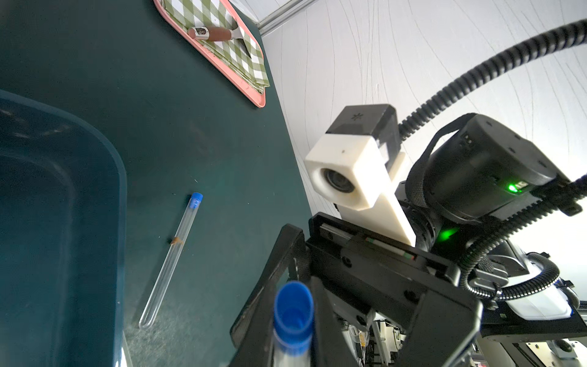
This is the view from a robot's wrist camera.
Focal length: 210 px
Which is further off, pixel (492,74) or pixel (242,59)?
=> pixel (242,59)
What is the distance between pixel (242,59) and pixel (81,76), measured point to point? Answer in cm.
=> 35.5 cm
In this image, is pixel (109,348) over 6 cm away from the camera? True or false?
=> true
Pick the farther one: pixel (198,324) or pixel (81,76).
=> pixel (198,324)
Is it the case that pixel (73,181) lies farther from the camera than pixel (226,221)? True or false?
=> false
